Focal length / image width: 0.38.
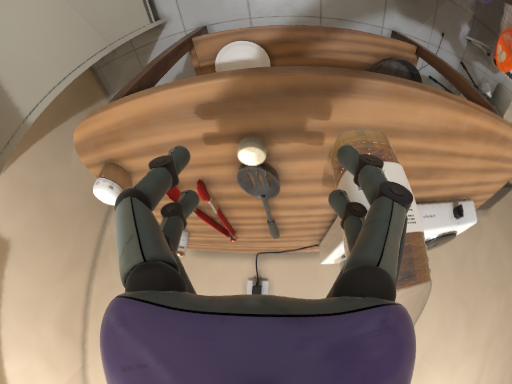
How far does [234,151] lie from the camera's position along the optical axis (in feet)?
0.842

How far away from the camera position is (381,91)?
0.511ft

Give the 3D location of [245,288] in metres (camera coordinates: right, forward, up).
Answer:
(-0.041, 0.693, -0.378)

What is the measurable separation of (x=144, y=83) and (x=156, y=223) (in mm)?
417

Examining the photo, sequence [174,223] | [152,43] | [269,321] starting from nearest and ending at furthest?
1. [269,321]
2. [174,223]
3. [152,43]

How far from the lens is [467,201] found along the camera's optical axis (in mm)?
304

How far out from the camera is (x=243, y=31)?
0.489 metres

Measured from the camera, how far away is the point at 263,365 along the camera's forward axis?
0.021 m

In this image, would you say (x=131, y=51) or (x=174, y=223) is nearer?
(x=174, y=223)

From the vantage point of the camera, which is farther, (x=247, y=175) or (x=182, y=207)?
(x=247, y=175)

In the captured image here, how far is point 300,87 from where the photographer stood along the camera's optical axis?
16.9 cm

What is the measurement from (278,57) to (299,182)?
0.531m

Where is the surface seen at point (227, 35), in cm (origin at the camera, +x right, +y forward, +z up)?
(-9.7, 50.2, 53.1)

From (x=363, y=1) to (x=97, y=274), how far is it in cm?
186.4

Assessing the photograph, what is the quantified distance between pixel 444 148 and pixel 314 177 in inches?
9.28

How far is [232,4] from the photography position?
52.7 cm

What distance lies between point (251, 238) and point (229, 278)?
0.877 ft

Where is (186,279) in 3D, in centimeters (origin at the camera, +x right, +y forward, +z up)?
(-3.4, 8.4, -4.3)

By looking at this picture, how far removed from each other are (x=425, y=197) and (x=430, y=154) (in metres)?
0.172

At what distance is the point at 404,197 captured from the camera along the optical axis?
0.215 feet

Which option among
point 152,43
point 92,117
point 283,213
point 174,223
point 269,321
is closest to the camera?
point 269,321

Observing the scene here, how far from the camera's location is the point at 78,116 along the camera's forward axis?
26.67 inches
